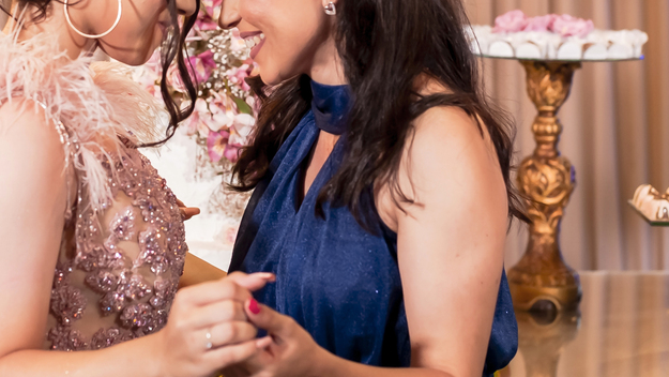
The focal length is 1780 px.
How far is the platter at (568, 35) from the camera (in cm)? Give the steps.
Endpoints: (469, 30), (646, 41)
True size ≈ 28.4 cm
Size in pixels = √((646 - 469)² + (41 - 30)²) = 177 px
Distance from the camera = focal length × true size / size in pixels = 1780 × 28.4 / 177 = 285.6 cm
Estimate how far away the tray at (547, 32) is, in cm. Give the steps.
Endpoints: (468, 29), (647, 39)
True size ≈ 28.8 cm
Size in pixels = √((647 - 468)² + (39 - 29)²) = 179 px
Distance from the camera = focal length × true size / size in pixels = 1780 × 28.8 / 179 = 286.4 cm
